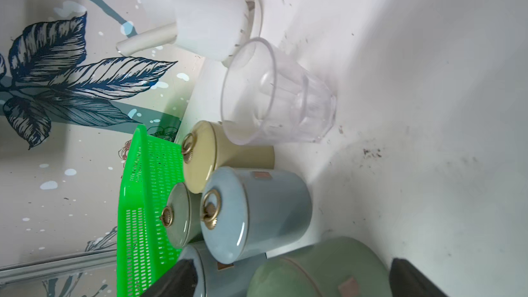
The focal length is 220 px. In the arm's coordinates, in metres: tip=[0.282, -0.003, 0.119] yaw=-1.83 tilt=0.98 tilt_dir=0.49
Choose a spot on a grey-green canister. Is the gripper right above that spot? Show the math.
Grey-green canister: pixel (318, 293)
Going straight down, the gripper lands at: (392, 235)
Gap right in the image ≈ -0.011 m
Gap up in the image ≈ -0.021 m
Image right, in the arm's axes = (cos(yaw), sin(yaw)) = (cos(-1.83), sin(-1.83)) = (-0.256, -0.967)
Image up, in the arm's axes = (-sin(yaw), cos(yaw)) = (0.967, -0.256)
Move = gap right · image right + gap up · image up = -0.011 · (-0.256, -0.967) + (-0.021) · (0.967, -0.256) = (-0.017, 0.016) m
Target = tip + move = (0.282, -0.003) + (-0.017, 0.016) = (0.265, 0.013) m
Distance to move = √((-0.017)² + 0.016²) = 0.023 m
Lined up (within 0.02 m)? 0.023 ≥ 0.02, so no
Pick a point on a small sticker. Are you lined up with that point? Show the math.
Small sticker: pixel (348, 288)
Going straight down, the gripper lands at: (392, 235)
Gap right in the image ≈ -0.006 m
Gap up in the image ≈ -0.022 m
Image right, in the arm's axes = (cos(yaw), sin(yaw)) = (cos(-1.83), sin(-1.83)) = (-0.256, -0.967)
Image up, in the arm's axes = (-sin(yaw), cos(yaw)) = (0.967, -0.256)
Move = gap right · image right + gap up · image up = -0.006 · (-0.256, -0.967) + (-0.022) · (0.967, -0.256) = (-0.020, 0.011) m
Target = tip + move = (0.282, -0.003) + (-0.020, 0.011) = (0.262, 0.008) m
Distance to move = √((-0.020)² + 0.011²) = 0.023 m
Lined up (within 0.02 m)? 0.023 ≥ 0.02, so no
